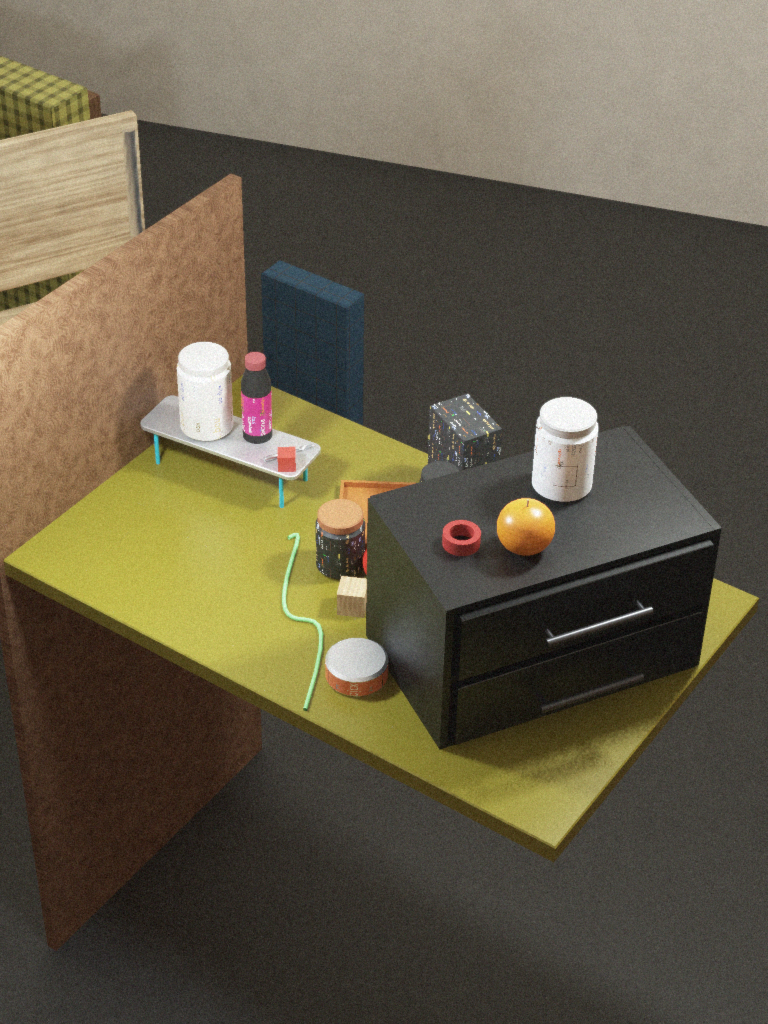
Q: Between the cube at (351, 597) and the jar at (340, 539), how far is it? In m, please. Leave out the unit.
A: 0.09
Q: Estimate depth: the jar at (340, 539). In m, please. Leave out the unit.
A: 2.73
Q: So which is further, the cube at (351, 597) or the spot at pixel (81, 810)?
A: spot at pixel (81, 810)
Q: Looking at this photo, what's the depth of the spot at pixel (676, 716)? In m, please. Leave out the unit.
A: 3.83
